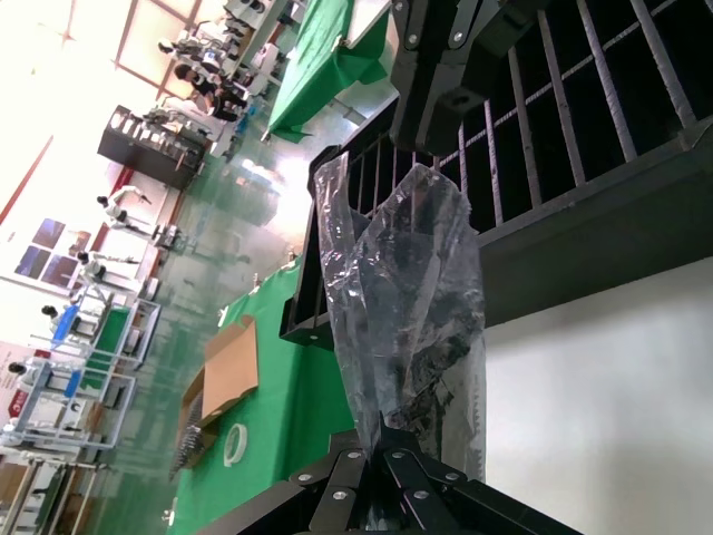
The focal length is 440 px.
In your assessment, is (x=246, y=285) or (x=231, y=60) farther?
(x=231, y=60)

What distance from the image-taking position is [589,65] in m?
0.407

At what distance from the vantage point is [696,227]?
33.4 cm

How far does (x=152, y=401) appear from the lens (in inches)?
198.16

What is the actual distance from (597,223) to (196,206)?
295.38 inches

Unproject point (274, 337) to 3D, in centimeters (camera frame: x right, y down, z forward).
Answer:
(-19.5, 17.7, 108.2)

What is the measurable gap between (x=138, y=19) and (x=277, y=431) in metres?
7.951

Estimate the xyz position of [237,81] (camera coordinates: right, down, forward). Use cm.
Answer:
(-149.4, -236.9, 561.8)

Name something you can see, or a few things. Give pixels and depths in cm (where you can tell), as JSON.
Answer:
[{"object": "black container", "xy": [579, 223], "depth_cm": 33.4}, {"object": "packaging", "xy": [407, 290]}]

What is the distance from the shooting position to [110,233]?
7.274 m

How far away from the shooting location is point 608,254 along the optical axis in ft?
1.232

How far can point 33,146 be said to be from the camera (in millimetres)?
7050

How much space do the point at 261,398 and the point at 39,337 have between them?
6.886 metres

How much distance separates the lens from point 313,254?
0.675 meters

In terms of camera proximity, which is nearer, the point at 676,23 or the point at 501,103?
the point at 676,23

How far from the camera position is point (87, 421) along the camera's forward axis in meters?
6.012

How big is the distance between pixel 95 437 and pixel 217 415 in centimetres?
609.8
